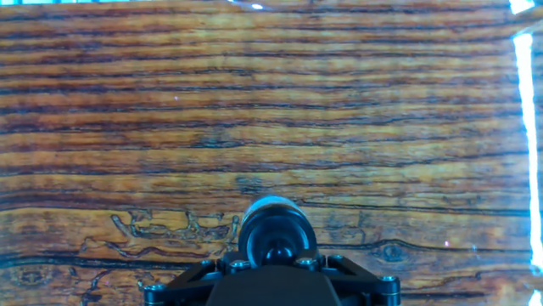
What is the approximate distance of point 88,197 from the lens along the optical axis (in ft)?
1.35

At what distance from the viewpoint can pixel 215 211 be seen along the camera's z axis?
0.42m

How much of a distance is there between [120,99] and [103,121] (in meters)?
0.03

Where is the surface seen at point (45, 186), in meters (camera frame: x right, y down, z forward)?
(-0.245, 0.030, 0.410)

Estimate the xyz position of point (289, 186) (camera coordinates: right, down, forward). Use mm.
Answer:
(17, 31, 424)

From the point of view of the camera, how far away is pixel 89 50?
1.350ft

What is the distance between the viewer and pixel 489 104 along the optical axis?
1.430 ft

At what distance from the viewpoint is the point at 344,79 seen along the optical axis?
1.398 ft

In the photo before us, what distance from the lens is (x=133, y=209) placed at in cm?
41.5

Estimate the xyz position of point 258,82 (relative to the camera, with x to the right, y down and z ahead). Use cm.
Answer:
(-1.8, -8.3, 42.1)

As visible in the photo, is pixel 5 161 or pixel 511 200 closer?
pixel 5 161

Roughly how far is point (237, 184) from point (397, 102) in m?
0.20

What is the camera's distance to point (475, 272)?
43.6 centimetres

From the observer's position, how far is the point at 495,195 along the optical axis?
437 mm

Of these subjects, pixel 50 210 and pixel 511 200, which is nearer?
pixel 50 210

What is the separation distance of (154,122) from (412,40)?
0.982 ft

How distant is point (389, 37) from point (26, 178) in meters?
0.42

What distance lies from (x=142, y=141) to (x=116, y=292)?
165mm

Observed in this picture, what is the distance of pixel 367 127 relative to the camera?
0.43m

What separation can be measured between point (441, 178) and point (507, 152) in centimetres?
8.2

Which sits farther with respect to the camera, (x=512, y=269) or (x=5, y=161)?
(x=512, y=269)
